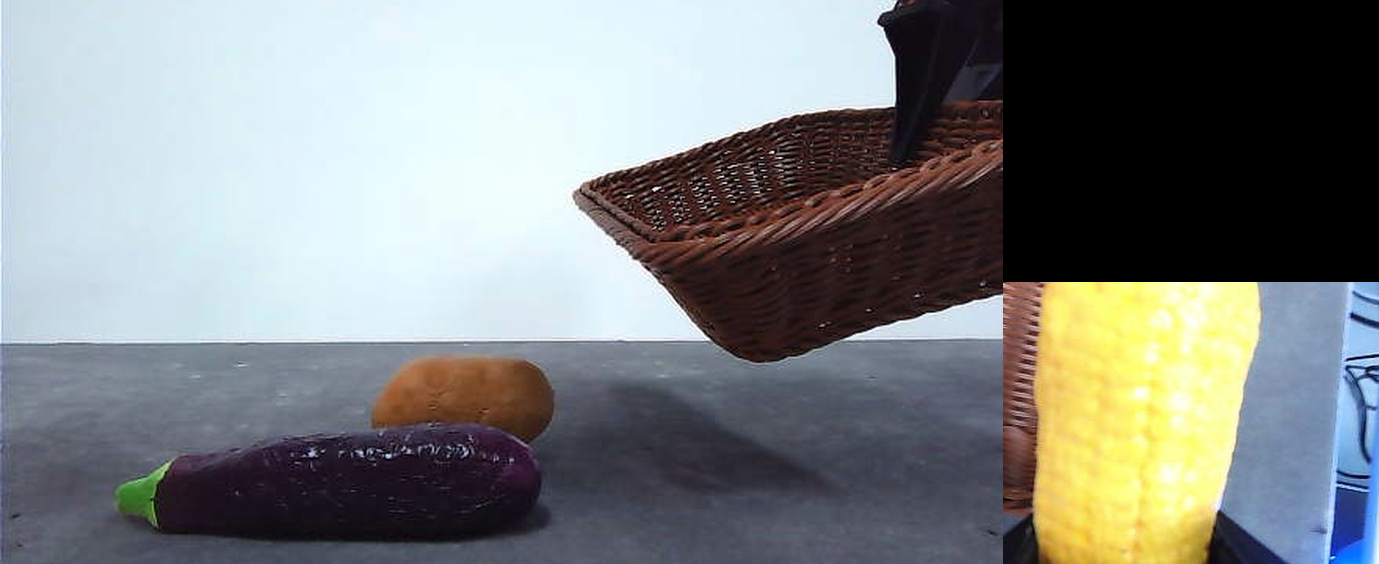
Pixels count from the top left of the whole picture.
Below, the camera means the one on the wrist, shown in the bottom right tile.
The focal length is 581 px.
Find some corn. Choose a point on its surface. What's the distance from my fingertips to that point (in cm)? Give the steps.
Where the fingertips would meet: at (1123, 529), depth ≈ 13.3 cm
Corn: at (1143, 437), depth ≈ 9.8 cm
Forward = object depth - fingertip depth = 9.8 - 13.3 = -3.5 cm
Right of the fingertips ≈ 0.3 cm
Down from the fingertips ≈ -2.3 cm
Total distance = √(forward² + right² + down²) = √((-3.5)² + 0.3² + (-2.3)²) = 4.2 cm
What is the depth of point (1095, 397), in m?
0.098
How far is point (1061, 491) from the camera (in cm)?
10.4
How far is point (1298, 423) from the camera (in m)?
0.398
